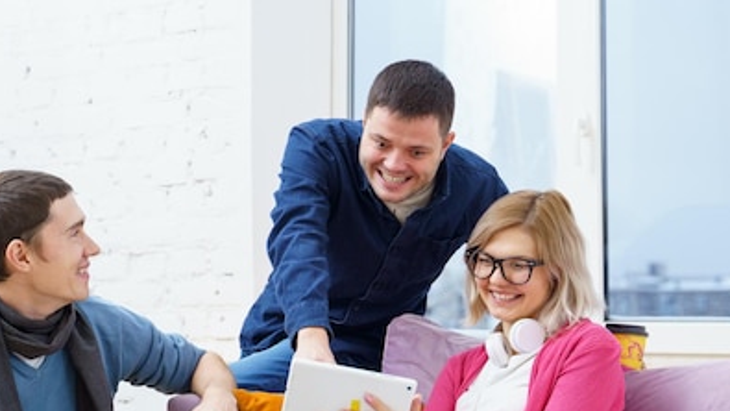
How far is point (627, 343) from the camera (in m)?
3.139
